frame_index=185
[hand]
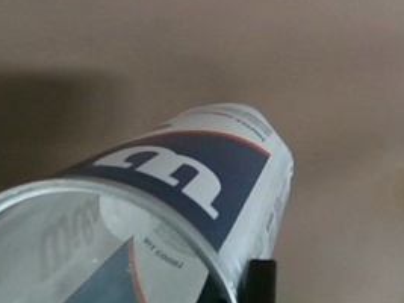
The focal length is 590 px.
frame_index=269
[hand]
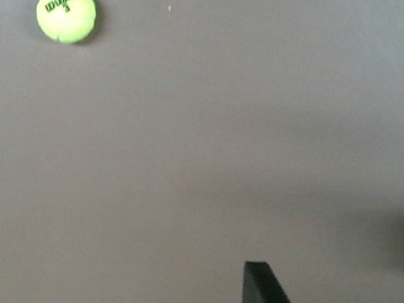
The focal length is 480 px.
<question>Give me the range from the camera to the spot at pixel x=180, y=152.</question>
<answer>61.3 cm</answer>
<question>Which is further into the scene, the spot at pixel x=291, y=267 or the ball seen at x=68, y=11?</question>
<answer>the spot at pixel x=291, y=267</answer>
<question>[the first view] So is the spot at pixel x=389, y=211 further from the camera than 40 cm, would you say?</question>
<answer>yes</answer>
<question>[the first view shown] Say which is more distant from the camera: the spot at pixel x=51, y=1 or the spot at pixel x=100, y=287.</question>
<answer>the spot at pixel x=51, y=1</answer>
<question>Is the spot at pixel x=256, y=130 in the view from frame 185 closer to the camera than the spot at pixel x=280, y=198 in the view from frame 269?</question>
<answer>yes</answer>
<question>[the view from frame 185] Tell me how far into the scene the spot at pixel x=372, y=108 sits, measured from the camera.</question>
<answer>59.0 cm</answer>
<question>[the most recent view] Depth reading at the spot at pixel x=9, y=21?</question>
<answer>55.9 cm</answer>
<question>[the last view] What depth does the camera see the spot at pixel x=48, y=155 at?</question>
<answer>60.1 cm</answer>
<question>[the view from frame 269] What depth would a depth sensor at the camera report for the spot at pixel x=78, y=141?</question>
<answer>60.0 cm</answer>
